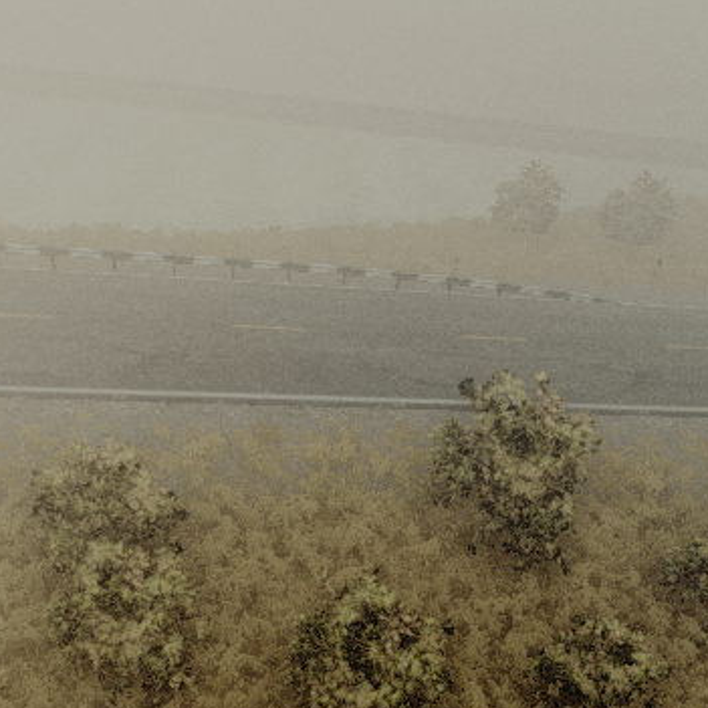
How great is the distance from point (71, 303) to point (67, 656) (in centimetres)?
1302

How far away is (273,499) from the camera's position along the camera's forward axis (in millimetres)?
13826

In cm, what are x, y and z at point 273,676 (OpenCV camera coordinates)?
(-138, 555, 1062)

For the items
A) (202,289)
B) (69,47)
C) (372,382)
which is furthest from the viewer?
(69,47)

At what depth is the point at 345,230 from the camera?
29225 millimetres

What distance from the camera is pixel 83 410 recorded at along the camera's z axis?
53.3ft

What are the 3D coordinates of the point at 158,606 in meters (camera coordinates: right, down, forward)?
(-2.93, 3.80, 9.41)

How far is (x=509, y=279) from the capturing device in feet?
86.7

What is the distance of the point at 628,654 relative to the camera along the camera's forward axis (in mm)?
9664

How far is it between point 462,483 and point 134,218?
2136cm

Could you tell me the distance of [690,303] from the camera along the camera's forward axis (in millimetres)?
26810

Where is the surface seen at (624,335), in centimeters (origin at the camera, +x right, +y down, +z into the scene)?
(955, -57, 2278)

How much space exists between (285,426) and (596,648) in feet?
29.5

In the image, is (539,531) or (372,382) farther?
(372,382)

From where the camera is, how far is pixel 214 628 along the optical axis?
10978 mm

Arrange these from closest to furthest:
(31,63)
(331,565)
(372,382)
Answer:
(331,565) → (372,382) → (31,63)

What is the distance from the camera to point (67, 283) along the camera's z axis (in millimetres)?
21687

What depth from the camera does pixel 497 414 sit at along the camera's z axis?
12526 mm

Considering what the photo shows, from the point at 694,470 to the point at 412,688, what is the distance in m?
11.7

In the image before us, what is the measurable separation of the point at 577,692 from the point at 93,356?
47.6ft

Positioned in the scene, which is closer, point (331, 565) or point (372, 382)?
point (331, 565)

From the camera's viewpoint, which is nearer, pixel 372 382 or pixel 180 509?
pixel 180 509
